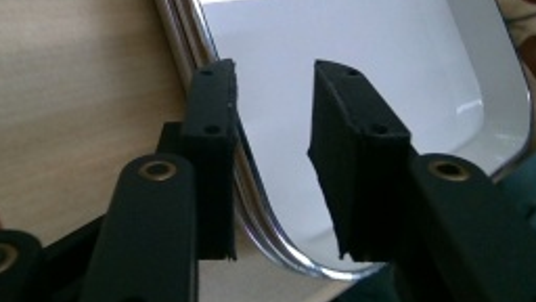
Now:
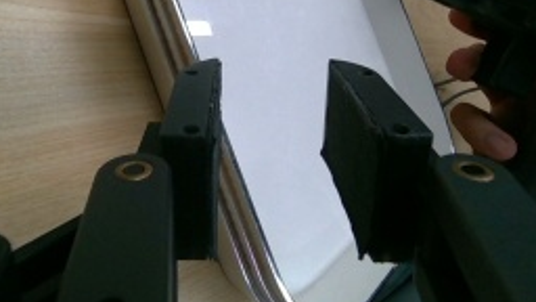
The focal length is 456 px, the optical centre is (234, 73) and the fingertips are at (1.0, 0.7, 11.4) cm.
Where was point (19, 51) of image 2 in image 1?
[15, 32]
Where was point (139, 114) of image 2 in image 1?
[155, 89]
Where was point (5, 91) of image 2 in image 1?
[1, 76]
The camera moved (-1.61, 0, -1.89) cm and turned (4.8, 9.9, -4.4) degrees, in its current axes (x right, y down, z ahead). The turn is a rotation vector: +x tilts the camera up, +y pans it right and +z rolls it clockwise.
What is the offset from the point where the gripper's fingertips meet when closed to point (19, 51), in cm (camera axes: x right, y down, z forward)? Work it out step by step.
Match in image 1: (15, 32)
Lens distortion: small
Corrected for the turn = (15, 32) rotated by (-4.8, -9.9, 4.4) degrees = (-87, 46)
Shift in x = -87 - 19 = -106 px
Pixels from centre = -87 - 234 = -321 px
Depth = (focal length × move right - pixels from centre × move ahead) / shift = (456 × (-1.61) - (-321) × (-1.89)) / (-106) = (-734.16 - 606.69) / (-106) = -1340.85 / (-106) = 12.6 cm
Right of the camera = (x - centre x) × depth / focal length = (19 - 234) × 12.6 / 456 = -5.9 cm
Down from the camera = (y - centre y) × depth / focal length = (51 - 73) × 12.6 / 456 = -0.6 cm
Offset = (right, down, depth) - fingertips = (-5.9, -0.6, 12.6) - (1.0, 0.7, 11.4) = (-6.9, -1.3, 1.2) cm
Is that point where the fingertips would close? no
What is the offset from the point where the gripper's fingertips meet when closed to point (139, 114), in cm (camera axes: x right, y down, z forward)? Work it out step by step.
Match in image 1: (155, 89)
Lens distortion: small
Corrected for the turn = (155, 89) rotated by (-4.8, -9.9, 4.4) degrees = (67, 120)
Shift in x = 67 - 139 = -72 px
Pixels from centre = 67 - 234 = -167 px
Depth = (focal length × move right - pixels from centre × move ahead) / shift = (456 × (-1.61) - (-167) × (-1.89)) / (-72) = (-734.16 - 315.63) / (-72) = -1049.79 / (-72) = 14.6 cm
Right of the camera = (x - centre x) × depth / focal length = (139 - 234) × 14.6 / 456 = -3.0 cm
Down from the camera = (y - centre y) × depth / focal length = (114 - 73) × 14.6 / 456 = 1.3 cm
Offset = (right, down, depth) - fingertips = (-3.0, 1.3, 14.6) - (1.0, 0.7, 11.4) = (-4.0, 0.6, 3.2) cm
Is that point where the fingertips would close? no
